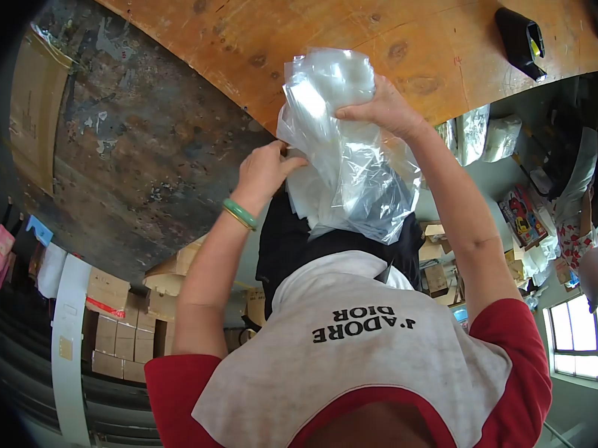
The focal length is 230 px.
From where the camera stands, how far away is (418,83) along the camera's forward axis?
29.8cm

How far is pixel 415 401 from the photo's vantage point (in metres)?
0.10

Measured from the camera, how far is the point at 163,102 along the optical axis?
12.62 inches

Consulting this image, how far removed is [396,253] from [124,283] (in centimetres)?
175.1

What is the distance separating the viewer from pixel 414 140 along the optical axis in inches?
10.73

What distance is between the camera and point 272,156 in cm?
34.6

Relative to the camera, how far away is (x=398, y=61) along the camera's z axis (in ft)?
0.88

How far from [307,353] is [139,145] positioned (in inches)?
19.82

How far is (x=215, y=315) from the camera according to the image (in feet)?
0.99

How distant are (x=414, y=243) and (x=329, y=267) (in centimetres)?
18.5

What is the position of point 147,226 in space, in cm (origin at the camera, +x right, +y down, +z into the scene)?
(-52.4, 0.7, 67.0)

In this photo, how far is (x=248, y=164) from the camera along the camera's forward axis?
0.35 metres

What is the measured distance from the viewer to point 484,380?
0.349ft

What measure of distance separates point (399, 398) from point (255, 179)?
0.32 metres

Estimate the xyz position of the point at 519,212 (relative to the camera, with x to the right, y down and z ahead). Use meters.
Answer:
(1.708, -0.105, 1.168)

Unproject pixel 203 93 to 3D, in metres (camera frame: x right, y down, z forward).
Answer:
(-0.165, -0.220, 0.322)
